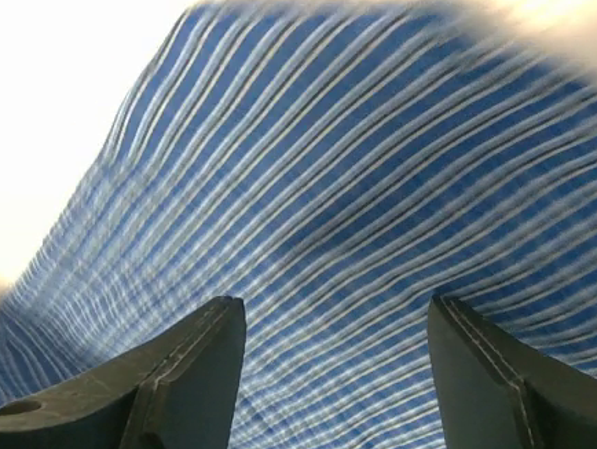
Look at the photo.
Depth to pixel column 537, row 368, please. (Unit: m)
0.087 meters
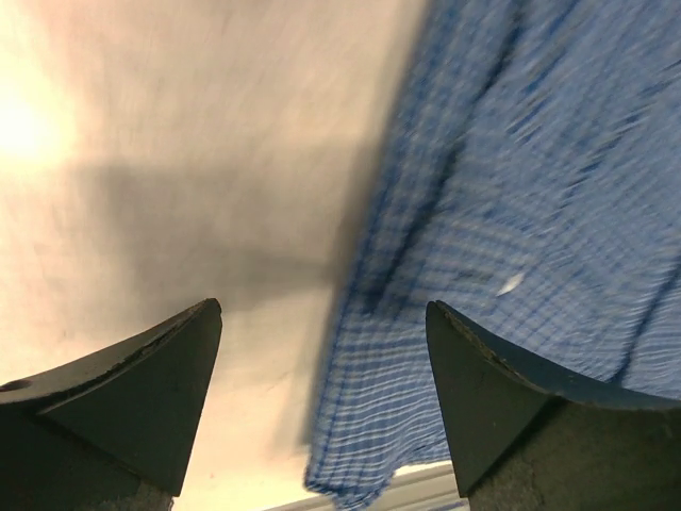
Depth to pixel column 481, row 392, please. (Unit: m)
0.093 meters
